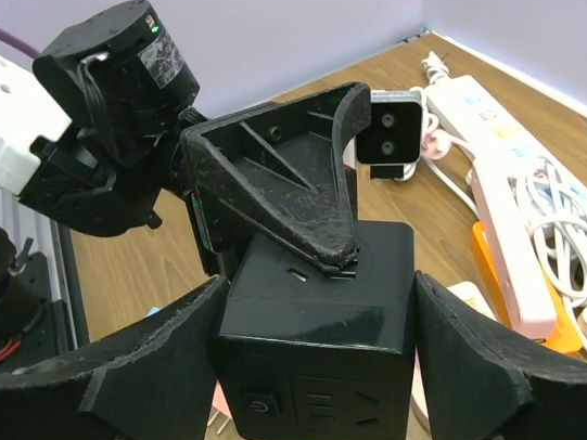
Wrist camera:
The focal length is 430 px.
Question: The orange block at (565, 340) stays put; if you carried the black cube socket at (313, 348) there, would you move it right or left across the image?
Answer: right

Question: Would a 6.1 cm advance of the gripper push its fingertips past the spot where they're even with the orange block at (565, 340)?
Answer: No

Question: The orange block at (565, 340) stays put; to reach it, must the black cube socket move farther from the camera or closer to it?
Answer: farther

